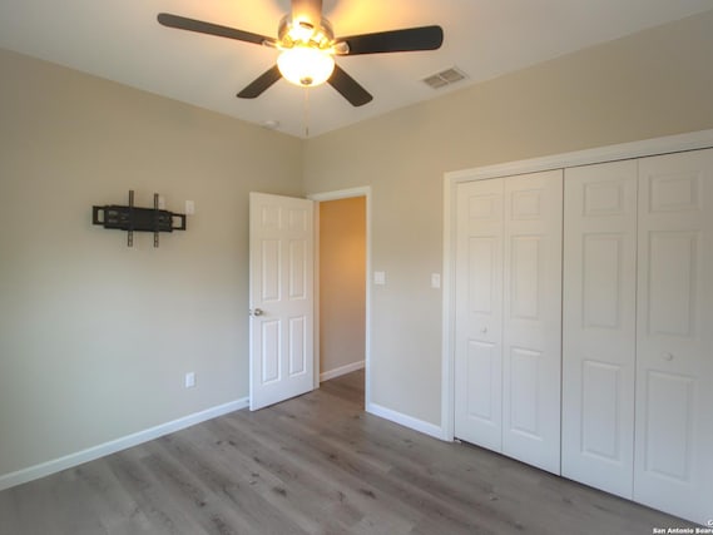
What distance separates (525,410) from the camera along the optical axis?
2547mm

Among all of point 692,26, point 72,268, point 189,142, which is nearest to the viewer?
point 692,26

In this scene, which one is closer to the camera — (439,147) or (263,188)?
(439,147)

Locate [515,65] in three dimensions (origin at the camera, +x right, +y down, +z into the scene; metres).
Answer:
(1.08, -1.37, 2.45)

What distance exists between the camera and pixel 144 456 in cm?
270

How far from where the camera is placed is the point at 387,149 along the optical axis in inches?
128

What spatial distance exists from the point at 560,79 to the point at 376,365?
2642 mm

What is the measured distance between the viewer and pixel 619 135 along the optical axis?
213 centimetres

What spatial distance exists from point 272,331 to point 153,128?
2030mm

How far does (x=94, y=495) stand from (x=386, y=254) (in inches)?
104

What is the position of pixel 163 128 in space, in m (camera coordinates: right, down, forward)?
(-1.58, -1.14, 2.99)

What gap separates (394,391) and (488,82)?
2626mm

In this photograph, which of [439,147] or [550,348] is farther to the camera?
[439,147]

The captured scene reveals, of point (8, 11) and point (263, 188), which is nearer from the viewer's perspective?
point (8, 11)

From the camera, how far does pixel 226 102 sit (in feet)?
10.1

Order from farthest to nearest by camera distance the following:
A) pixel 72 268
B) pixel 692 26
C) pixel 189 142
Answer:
pixel 189 142 → pixel 72 268 → pixel 692 26

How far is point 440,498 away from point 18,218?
10.5ft

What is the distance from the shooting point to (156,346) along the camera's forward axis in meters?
2.97

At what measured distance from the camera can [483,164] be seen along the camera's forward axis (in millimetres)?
2687

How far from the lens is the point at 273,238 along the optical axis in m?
3.58

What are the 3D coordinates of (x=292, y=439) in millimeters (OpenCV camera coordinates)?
(-515, 1383, 2931)

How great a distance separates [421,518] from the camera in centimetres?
204

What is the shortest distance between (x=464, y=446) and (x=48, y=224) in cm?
338
